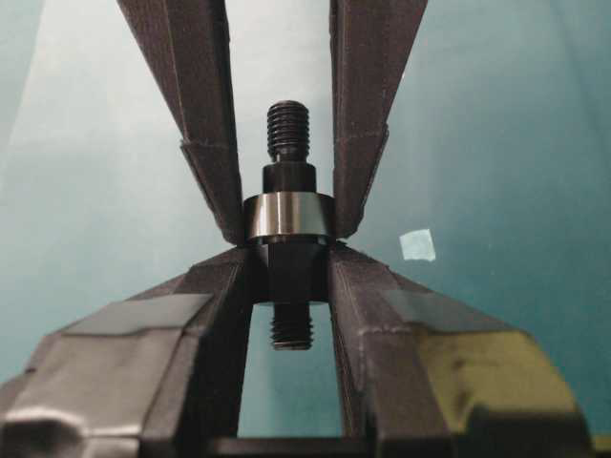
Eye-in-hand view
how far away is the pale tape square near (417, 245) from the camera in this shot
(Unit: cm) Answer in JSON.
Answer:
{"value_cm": 22.2}
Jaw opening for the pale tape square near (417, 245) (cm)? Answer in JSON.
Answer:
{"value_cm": 1.2}
